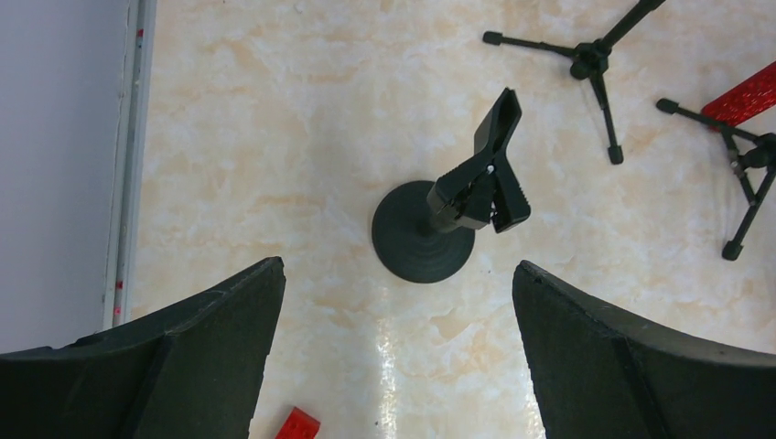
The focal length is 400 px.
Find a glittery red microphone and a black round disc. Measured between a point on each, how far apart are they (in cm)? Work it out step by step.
Glittery red microphone: pixel (750, 98), depth ≈ 41.9 cm
Black round disc: pixel (421, 258), depth ≈ 40.7 cm
Gap across the image ≈ 39.3 cm
Depth gap = 41.9 - 40.7 = 1.2 cm
Straight-line distance = sqrt(gap across the image^2 + depth gap^2) = sqrt(39.3^2 + 1.2^2) = 39.3 cm
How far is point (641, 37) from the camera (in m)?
0.486
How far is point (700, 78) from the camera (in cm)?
48.4
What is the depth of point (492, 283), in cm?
42.7
